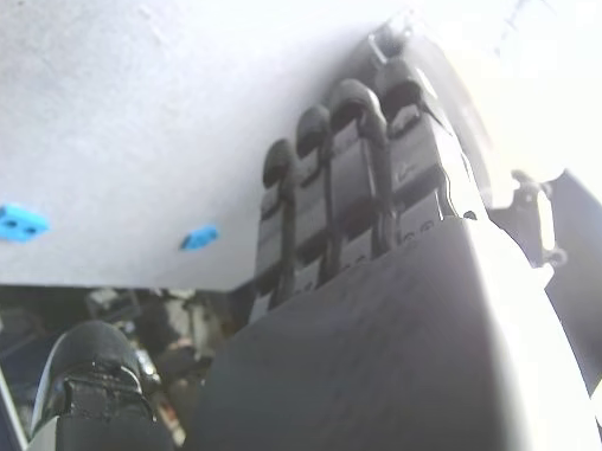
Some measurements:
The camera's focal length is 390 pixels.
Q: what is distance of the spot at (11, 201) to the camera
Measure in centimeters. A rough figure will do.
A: 28 centimeters
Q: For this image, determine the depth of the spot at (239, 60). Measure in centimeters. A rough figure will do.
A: 29 centimeters
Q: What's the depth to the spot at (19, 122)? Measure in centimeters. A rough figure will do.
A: 23 centimeters
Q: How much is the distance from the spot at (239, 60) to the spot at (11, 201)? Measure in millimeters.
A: 193 millimeters
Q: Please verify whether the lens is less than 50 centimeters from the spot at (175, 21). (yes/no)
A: Yes
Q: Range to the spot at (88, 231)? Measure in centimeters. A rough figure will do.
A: 37 centimeters
